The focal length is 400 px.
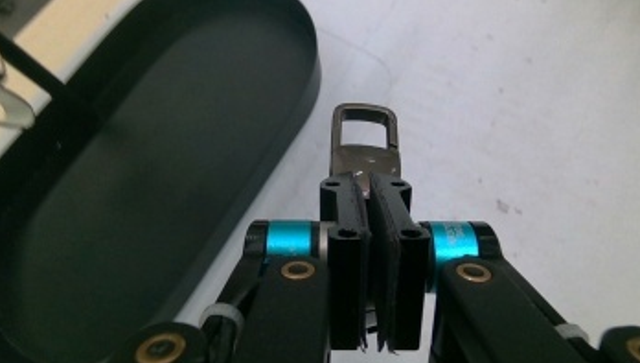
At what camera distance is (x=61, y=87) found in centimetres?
25.8

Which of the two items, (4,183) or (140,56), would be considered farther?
(140,56)

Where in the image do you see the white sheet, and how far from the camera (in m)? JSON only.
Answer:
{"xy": [530, 87], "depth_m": 0.273}

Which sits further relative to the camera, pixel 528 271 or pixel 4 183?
pixel 4 183

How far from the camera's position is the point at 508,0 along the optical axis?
298 mm

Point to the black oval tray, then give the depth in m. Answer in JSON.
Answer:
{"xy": [120, 216], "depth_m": 0.269}

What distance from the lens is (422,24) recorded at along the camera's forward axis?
0.298 metres

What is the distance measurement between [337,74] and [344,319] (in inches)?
9.16

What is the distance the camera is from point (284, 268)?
0.239 feet

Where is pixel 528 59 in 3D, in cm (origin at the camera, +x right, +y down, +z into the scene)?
(14.7, -8.6, 28.0)

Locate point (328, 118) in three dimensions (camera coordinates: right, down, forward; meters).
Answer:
(0.006, -0.043, 0.279)

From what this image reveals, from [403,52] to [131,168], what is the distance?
0.211m

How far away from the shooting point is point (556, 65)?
27.6 cm

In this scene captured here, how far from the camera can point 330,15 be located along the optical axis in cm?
30.9

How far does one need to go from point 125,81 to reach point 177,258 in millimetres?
145

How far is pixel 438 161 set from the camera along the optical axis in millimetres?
261

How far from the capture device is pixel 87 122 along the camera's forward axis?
11.59 inches

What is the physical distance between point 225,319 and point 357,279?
29mm

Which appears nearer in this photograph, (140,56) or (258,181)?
(258,181)

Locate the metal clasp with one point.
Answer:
(366, 146)
